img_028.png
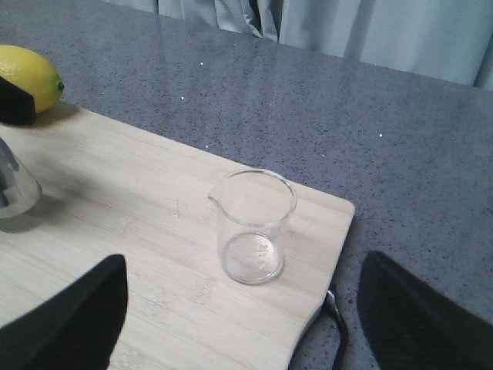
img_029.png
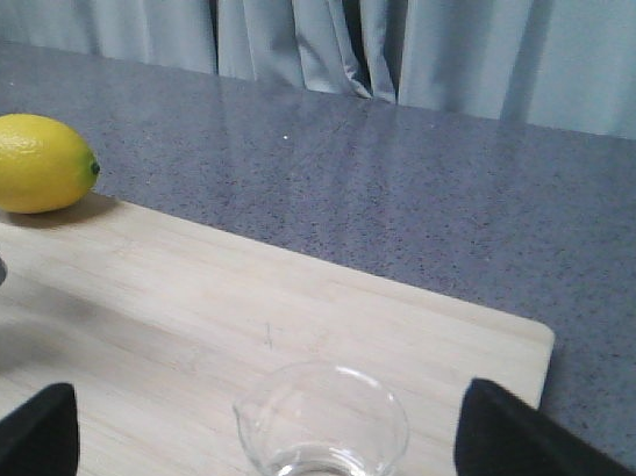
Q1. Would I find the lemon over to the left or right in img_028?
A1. left

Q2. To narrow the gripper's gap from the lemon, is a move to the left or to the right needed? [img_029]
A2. left

